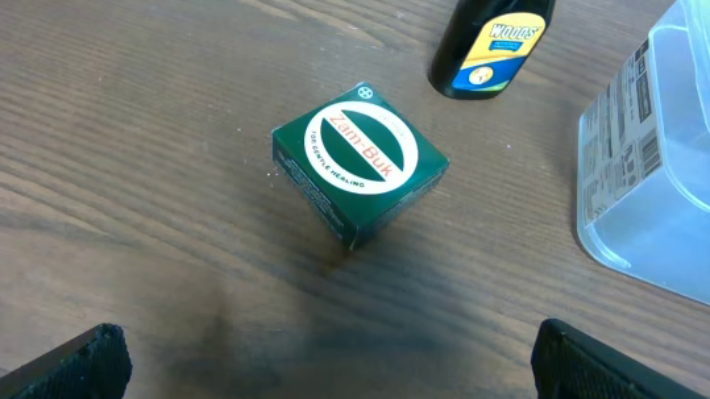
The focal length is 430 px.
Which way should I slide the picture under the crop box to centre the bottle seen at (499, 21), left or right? left
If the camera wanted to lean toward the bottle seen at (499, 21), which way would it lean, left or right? right
